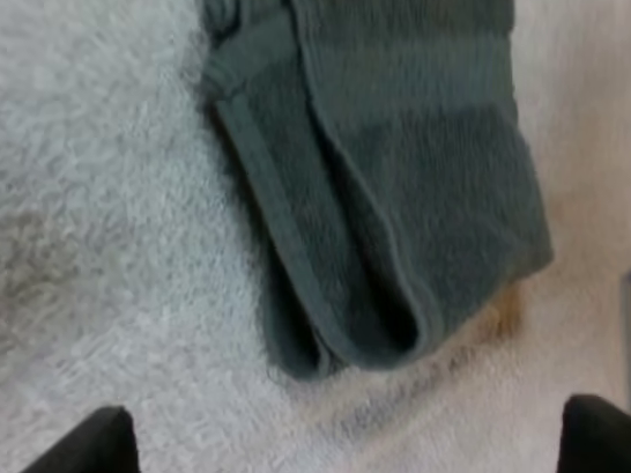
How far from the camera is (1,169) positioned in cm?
15.4

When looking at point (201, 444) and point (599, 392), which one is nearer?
point (201, 444)

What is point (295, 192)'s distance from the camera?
0.20 meters

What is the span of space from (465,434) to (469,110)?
0.14m

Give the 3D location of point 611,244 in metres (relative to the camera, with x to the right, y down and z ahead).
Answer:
(0.179, 0.005, 0.428)

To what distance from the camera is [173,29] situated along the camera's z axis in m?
0.19

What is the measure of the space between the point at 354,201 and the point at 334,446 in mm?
87

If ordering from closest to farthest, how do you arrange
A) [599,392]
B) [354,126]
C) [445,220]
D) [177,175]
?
[177,175], [354,126], [445,220], [599,392]

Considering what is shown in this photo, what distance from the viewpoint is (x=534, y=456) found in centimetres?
36.6

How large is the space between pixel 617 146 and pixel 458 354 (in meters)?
0.20

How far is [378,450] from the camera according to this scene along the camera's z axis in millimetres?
262

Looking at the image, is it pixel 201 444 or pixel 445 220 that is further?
pixel 445 220

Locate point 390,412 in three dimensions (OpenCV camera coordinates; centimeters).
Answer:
(2.8, 6.7, 26.6)

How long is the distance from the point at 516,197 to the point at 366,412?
0.10 metres

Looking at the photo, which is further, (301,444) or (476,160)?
(476,160)

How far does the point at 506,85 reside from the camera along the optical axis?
0.28m

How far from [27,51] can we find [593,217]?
1.095 feet

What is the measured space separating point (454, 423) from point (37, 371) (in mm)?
194

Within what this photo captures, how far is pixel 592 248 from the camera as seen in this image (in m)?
0.41

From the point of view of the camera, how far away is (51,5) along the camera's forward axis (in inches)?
6.37

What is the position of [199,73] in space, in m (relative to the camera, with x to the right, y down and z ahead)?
(-0.032, -0.044, 0.193)

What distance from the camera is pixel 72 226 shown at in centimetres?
16.7

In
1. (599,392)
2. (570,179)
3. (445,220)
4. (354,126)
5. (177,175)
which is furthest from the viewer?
(599,392)
